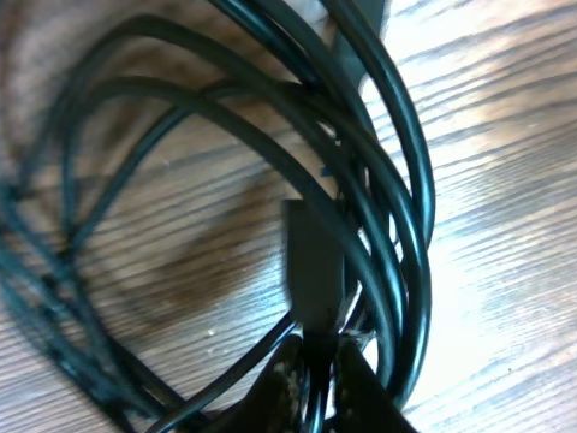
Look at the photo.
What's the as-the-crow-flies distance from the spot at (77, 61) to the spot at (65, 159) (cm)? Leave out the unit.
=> 3.1
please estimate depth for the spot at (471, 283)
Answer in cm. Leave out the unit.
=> 16.6
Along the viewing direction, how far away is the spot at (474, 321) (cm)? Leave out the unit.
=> 17.6
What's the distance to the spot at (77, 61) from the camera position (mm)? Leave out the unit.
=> 121
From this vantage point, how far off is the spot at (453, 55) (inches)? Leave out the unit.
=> 4.9
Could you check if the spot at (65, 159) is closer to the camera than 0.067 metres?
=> no
